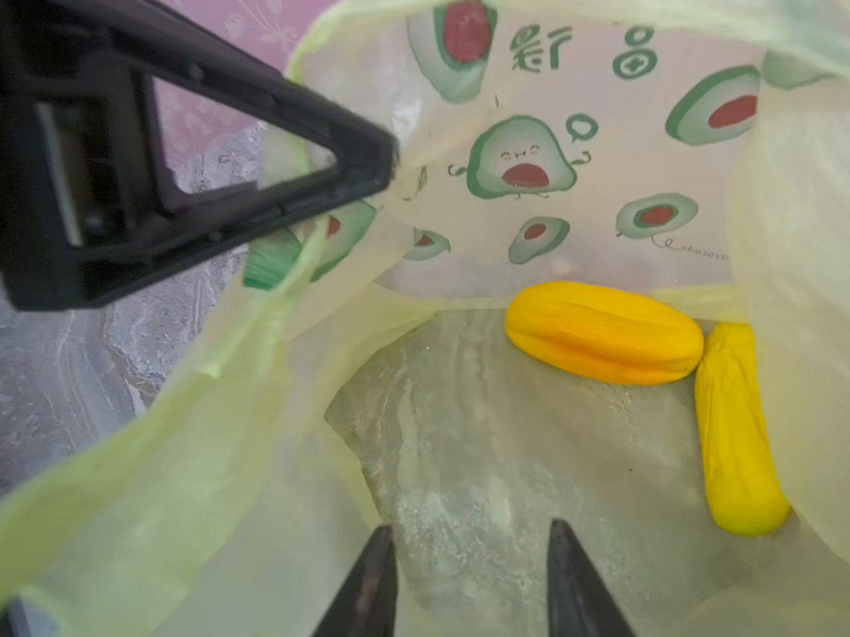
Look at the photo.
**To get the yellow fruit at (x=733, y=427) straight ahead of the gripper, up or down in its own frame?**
down

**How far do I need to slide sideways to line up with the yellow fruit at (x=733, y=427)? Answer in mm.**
149 mm to the right

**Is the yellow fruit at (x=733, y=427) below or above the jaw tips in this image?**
above

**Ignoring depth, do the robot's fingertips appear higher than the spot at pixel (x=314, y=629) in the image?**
yes

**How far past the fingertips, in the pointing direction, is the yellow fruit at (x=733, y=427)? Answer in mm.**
130 mm

